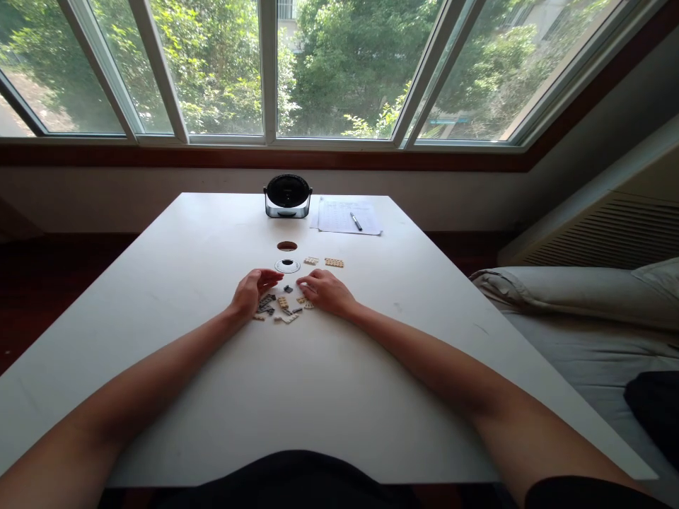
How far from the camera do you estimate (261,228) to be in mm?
707

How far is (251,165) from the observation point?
129.2 centimetres

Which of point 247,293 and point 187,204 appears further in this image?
point 187,204

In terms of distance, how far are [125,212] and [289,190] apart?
143.7 cm

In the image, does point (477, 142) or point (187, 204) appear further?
point (477, 142)

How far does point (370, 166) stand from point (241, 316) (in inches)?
58.28

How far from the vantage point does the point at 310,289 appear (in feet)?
1.57

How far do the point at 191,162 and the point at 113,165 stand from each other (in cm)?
49.4

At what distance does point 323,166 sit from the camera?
55.88 inches

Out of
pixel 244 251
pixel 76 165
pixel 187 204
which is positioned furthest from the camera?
pixel 76 165

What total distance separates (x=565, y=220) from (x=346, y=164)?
1413mm

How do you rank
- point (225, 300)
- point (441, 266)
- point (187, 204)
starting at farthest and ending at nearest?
1. point (187, 204)
2. point (441, 266)
3. point (225, 300)

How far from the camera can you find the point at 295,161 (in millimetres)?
1329

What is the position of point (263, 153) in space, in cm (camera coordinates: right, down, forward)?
(-44.3, -78.8, 122.2)

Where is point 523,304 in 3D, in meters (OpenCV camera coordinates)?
(0.726, 0.271, 1.118)

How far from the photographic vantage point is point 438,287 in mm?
607

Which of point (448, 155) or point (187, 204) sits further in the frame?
point (448, 155)

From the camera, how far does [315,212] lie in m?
0.83

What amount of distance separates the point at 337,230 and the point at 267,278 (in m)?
0.37

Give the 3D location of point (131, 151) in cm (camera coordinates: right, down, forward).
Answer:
(-114.3, -77.2, 98.5)

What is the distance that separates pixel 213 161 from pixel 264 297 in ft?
4.21

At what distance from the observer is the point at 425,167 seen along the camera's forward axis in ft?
5.25

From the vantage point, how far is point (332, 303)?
0.43 m
